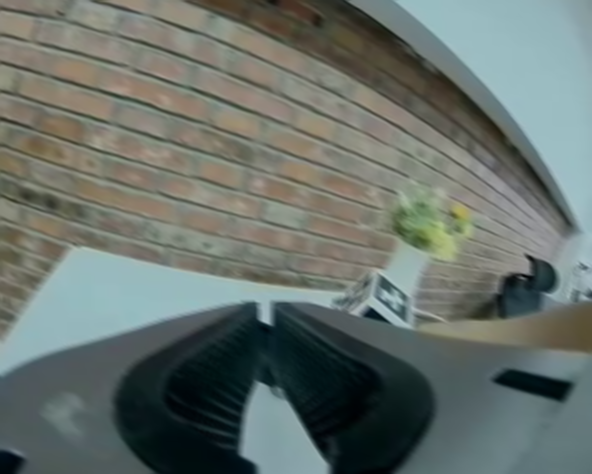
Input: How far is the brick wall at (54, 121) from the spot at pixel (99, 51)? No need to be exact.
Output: about 17 cm
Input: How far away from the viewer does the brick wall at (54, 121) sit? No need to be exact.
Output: about 33 cm
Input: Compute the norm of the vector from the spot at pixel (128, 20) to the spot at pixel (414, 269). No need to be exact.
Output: about 74 cm
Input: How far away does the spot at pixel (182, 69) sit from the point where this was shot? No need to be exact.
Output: about 39 cm
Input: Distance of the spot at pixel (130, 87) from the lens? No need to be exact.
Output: about 37 cm
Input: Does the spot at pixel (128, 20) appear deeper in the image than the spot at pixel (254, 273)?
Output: no
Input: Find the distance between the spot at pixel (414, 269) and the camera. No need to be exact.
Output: about 48 cm
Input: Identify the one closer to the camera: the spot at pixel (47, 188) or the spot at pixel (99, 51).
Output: the spot at pixel (99, 51)
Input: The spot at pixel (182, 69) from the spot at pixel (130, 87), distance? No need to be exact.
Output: about 12 cm
